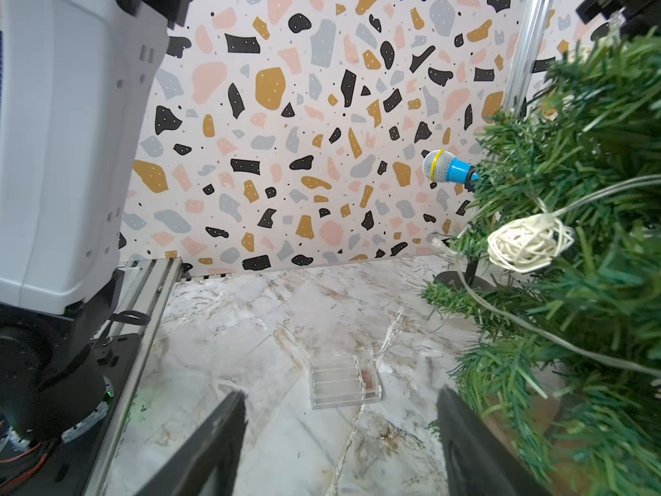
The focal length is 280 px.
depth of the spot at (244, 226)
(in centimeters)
about 57.8 centimeters
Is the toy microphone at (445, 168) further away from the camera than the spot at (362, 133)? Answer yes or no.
no
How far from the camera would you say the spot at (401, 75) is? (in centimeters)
about 55.5 centimeters
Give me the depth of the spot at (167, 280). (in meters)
about 0.494 meters
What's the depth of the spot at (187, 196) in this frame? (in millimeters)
about 529 millimeters
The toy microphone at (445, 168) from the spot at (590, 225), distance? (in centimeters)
about 34.7 centimeters
